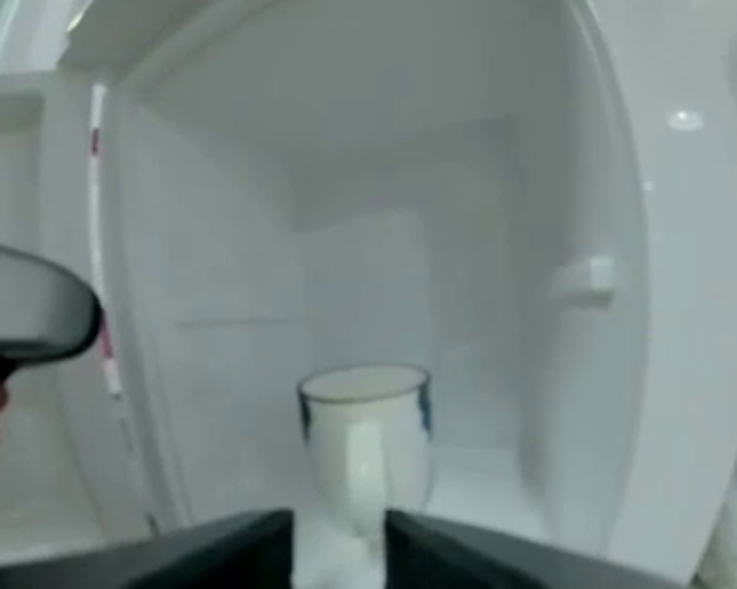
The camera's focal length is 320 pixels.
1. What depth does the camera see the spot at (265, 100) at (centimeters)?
20.5
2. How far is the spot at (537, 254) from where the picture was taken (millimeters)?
218
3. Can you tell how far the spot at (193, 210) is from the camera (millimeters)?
197
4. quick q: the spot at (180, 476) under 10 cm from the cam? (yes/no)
no
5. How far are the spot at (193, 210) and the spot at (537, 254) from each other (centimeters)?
23.8
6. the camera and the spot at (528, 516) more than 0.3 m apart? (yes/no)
no
